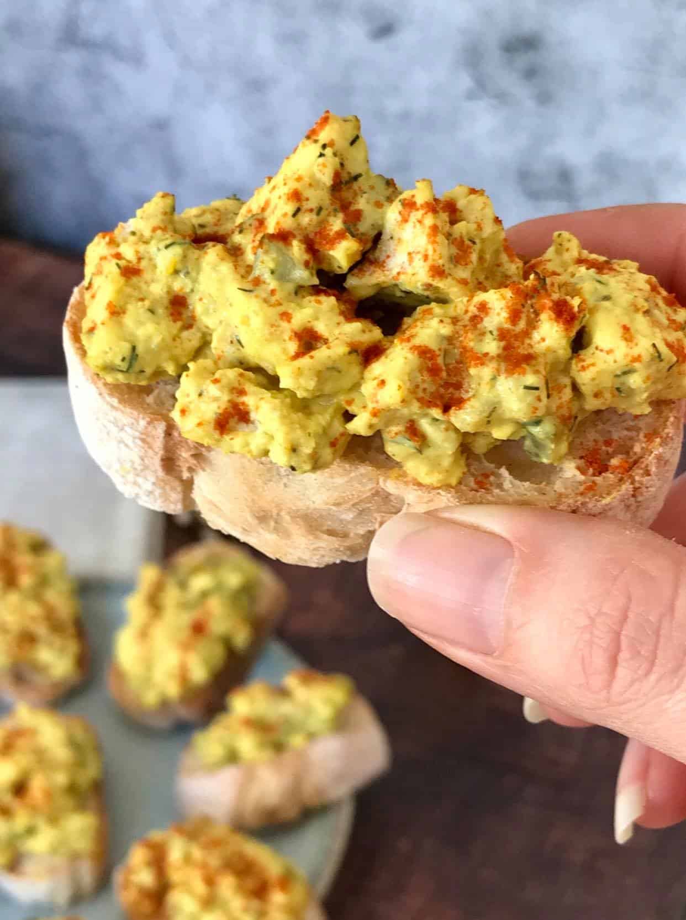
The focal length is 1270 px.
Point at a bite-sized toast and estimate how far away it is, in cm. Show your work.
Pixel: (354, 477)
Edges: (92, 453), (666, 490)
Size in the image = sqrt((666 - 92)^2 + (490 - 453)^2) = 575 px
Actual size ≈ 6.6 cm
Depth = focal length * actual size / size in the image = 1270 * 6.6 / 575 = 14.6 cm
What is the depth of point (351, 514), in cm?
14.7
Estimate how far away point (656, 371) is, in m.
0.129
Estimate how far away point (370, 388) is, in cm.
12.9
